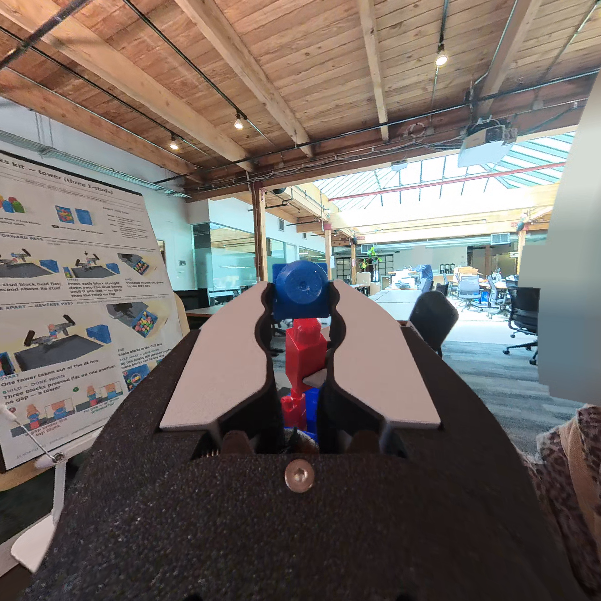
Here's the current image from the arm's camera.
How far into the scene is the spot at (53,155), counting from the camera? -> approx. 11.4 feet
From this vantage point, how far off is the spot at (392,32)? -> approx. 8.1 feet
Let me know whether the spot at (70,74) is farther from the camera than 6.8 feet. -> yes
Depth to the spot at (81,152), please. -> approx. 12.6 feet
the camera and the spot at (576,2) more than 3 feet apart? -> yes
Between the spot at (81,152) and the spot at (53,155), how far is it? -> approx. 1.5 feet
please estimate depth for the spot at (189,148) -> approx. 14.7 feet
